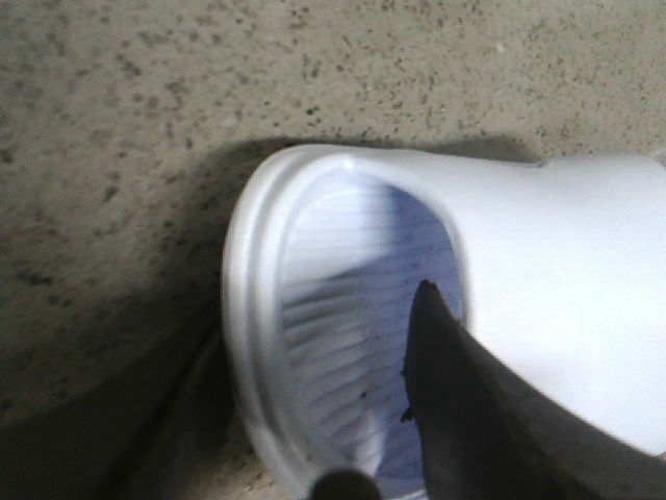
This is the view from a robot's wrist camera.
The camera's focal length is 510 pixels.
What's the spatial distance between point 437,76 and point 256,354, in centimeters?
About 11.3 centimeters.
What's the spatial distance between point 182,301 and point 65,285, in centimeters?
About 2.5 centimeters.
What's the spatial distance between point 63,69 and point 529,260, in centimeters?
About 12.2 centimeters.
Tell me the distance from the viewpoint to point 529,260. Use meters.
Somewhere near 0.139 meters.
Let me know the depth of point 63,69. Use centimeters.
It's about 10.9 centimeters away.
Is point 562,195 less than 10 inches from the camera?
yes
